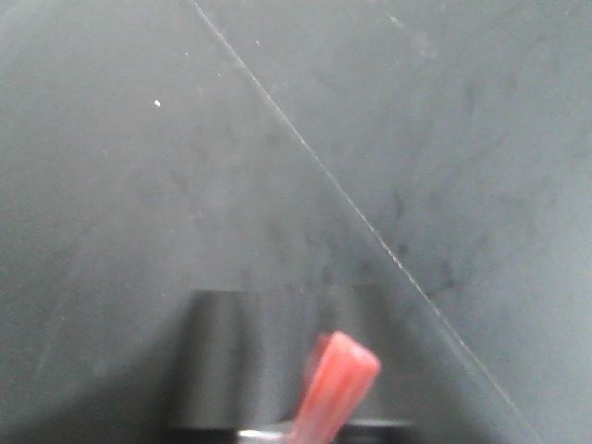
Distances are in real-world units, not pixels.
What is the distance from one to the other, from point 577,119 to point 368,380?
0.151m

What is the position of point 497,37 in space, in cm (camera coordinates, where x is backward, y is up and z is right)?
(-19.6, 7.0, 9.0)

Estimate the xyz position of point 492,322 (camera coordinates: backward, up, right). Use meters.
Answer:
(-0.161, -0.042, 0.072)

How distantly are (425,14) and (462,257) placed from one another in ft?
0.379

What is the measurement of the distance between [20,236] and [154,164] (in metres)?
0.094

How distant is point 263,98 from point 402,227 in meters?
0.099

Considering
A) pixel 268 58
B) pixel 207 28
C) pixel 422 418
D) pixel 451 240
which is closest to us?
pixel 422 418

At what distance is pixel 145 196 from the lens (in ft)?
0.792

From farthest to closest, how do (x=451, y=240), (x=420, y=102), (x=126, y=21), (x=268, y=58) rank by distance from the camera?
(x=126, y=21) → (x=268, y=58) → (x=420, y=102) → (x=451, y=240)

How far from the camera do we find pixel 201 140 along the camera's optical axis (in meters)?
0.240

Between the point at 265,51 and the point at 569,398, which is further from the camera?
the point at 265,51

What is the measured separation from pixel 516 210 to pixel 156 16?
0.237 metres

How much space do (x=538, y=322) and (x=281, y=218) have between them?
0.106 meters

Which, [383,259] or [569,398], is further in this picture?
[383,259]

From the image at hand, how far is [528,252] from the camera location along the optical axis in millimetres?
164

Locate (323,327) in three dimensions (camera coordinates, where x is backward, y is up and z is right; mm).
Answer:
(-186, -51, 15)

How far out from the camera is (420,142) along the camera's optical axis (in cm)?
19.4

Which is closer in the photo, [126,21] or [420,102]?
[420,102]

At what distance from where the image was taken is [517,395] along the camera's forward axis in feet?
0.497

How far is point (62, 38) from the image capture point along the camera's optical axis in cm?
32.1

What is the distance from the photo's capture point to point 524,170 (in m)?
0.174

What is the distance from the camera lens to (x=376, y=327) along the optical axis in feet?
0.321

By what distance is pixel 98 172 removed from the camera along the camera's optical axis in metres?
0.262
